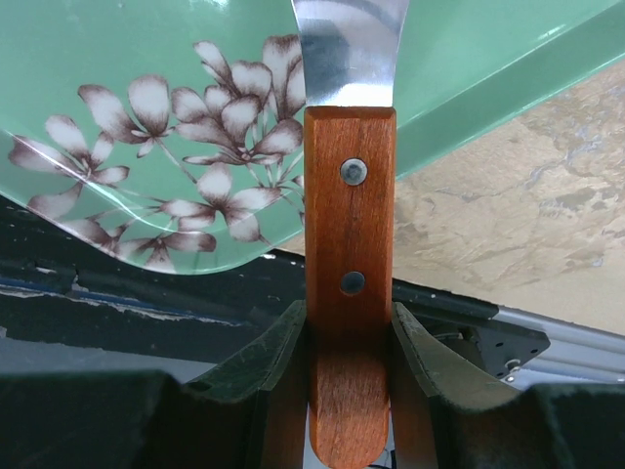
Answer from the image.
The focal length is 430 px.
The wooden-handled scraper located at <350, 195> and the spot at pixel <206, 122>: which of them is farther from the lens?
the spot at pixel <206, 122>
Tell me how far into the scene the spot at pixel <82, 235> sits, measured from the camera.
0.185 m
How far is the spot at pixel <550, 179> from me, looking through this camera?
0.208 m
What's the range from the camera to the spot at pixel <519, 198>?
0.216 m
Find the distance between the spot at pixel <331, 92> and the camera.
0.097 m
